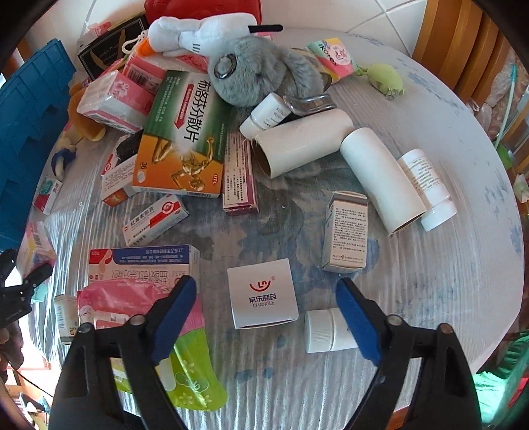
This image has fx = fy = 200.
Question: Does the white Changle box at (263, 298) fit in 2 centimeters of space side to side? Return a boolean.
Answer: false

Question: Camera distance of the grey plush? A rough figure will do.
Answer: 15 centimeters

Question: Which of these two is further from the camera: the green-orange medicine box at (185, 139), the small white bottle?
Answer: the green-orange medicine box

